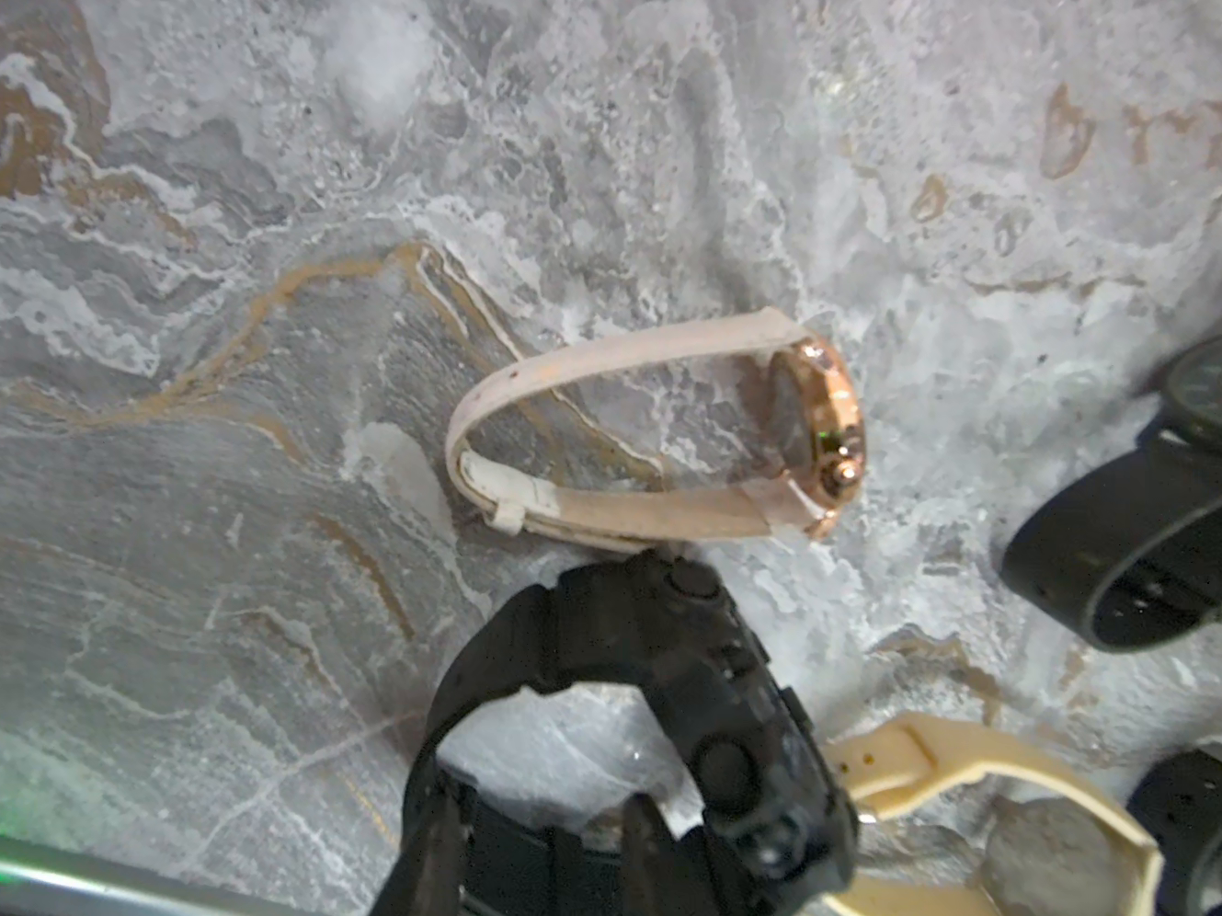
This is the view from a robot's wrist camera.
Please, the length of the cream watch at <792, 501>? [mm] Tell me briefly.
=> Best guess, 69 mm.
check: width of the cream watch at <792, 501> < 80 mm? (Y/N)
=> Y
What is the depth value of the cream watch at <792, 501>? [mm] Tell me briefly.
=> I'd estimate 121 mm.
